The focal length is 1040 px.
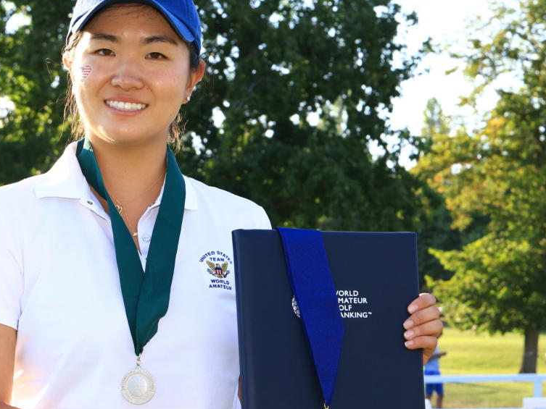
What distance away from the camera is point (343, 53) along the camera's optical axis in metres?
24.6

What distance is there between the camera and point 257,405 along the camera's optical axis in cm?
212

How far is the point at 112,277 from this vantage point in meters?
2.17

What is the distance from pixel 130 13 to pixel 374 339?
0.89 meters

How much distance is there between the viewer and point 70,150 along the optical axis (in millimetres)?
2394

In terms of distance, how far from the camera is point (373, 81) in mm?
24918

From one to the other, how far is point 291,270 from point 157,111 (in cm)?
47

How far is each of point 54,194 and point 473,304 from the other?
3687 cm

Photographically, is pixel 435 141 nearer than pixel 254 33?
No

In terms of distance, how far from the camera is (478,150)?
3849 cm

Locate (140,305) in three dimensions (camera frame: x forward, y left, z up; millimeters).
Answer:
(2088, 265, -202)

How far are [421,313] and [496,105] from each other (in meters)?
36.7

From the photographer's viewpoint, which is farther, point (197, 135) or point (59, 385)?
point (197, 135)

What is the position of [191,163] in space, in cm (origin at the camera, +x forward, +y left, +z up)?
(2379, 185, 92)

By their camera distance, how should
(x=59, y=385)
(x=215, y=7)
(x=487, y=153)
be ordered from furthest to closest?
(x=487, y=153), (x=215, y=7), (x=59, y=385)

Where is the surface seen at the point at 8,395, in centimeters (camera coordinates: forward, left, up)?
(201, 51, -37)

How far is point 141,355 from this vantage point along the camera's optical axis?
6.91 ft

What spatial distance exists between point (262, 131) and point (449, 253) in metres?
16.4

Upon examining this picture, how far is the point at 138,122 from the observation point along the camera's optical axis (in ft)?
7.54

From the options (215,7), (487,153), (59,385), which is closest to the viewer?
(59,385)

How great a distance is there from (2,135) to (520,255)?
19017 mm

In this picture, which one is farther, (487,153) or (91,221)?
(487,153)

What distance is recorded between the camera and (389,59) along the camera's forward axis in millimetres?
25862
